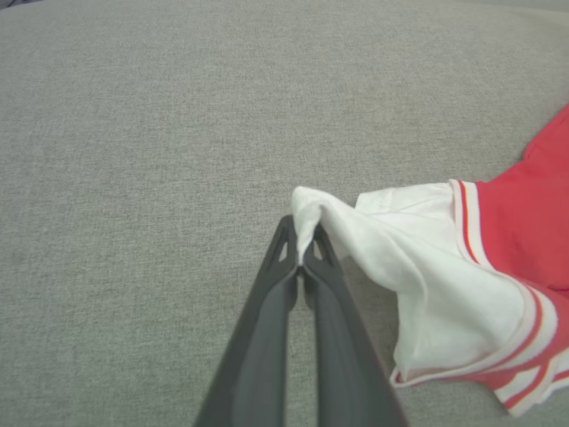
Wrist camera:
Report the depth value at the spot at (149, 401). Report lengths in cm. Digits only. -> 12.4
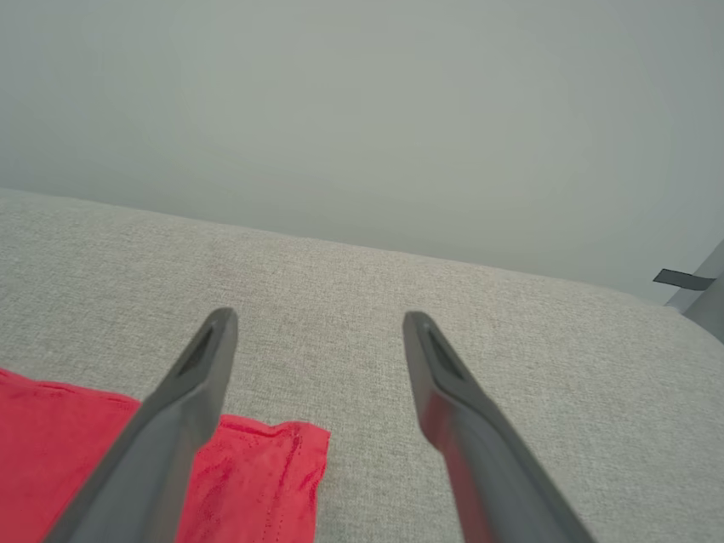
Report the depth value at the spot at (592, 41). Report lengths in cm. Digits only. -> 36.7
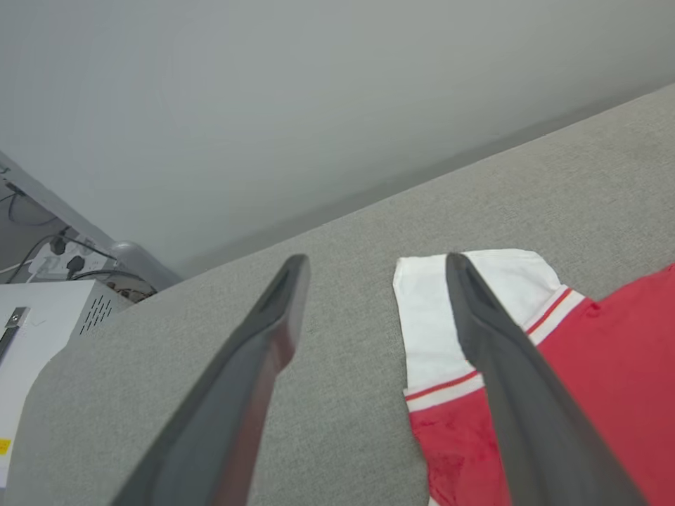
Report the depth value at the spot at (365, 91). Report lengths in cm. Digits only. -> 39.5
